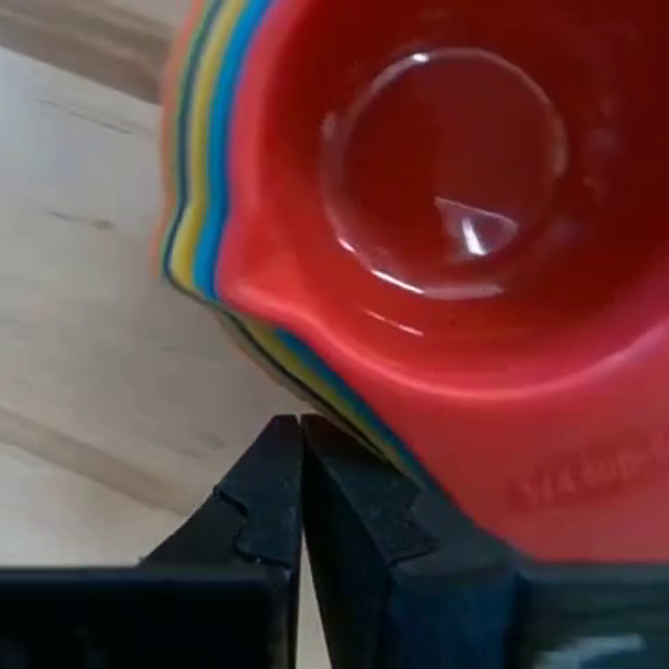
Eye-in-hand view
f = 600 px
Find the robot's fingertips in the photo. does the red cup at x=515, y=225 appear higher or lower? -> higher
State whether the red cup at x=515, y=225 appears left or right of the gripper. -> right
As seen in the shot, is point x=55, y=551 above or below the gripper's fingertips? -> below
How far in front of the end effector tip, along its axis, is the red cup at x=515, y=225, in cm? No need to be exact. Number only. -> 3
